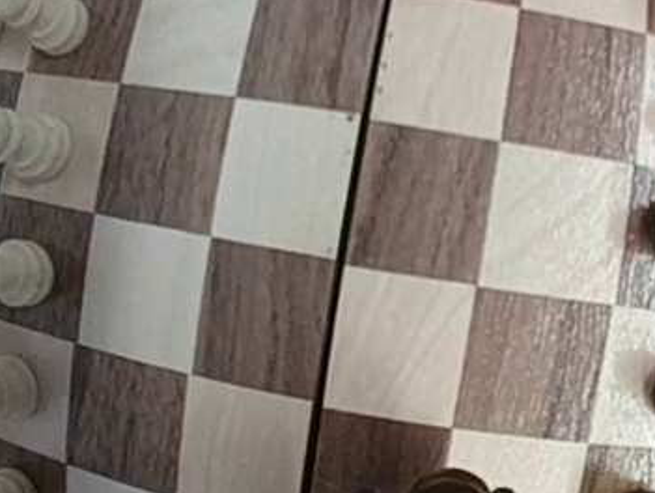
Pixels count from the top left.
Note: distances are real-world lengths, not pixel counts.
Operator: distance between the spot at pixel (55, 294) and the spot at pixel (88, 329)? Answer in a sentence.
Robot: The spot at pixel (55, 294) and the spot at pixel (88, 329) sit about 12 mm from each other.
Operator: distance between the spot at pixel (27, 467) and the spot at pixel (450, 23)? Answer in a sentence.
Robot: The spot at pixel (27, 467) and the spot at pixel (450, 23) sit about 148 mm from each other.
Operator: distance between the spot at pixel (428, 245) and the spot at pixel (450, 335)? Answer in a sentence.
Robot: The spot at pixel (428, 245) and the spot at pixel (450, 335) sit about 19 mm from each other.
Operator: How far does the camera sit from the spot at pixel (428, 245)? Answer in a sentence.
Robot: The camera sees the spot at pixel (428, 245) at a depth of 128 mm.
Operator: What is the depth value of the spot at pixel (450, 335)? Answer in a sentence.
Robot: In this image, the depth of the spot at pixel (450, 335) is roughly 127 mm.
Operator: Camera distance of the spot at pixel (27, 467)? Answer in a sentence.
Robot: Measured from the camera, the spot at pixel (27, 467) is 143 mm away.
